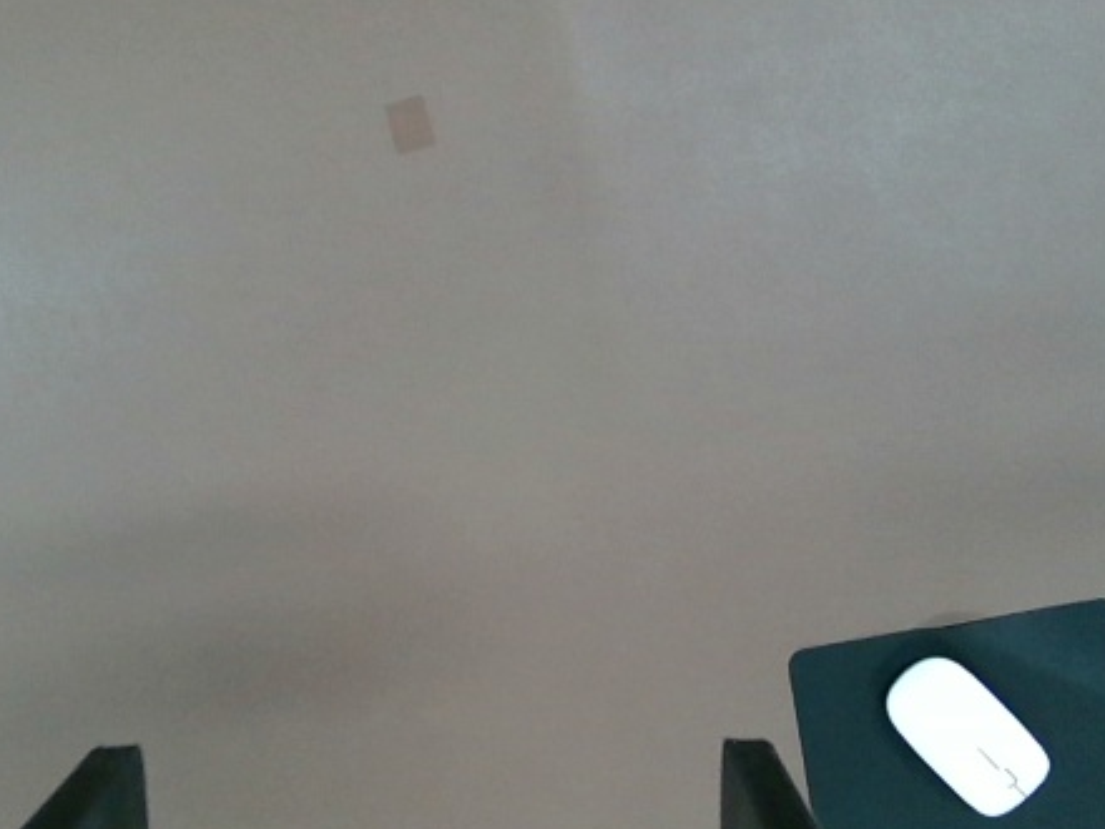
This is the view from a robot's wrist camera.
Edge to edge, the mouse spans 58 mm.
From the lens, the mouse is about 589 mm away.
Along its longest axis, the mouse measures 111 mm.
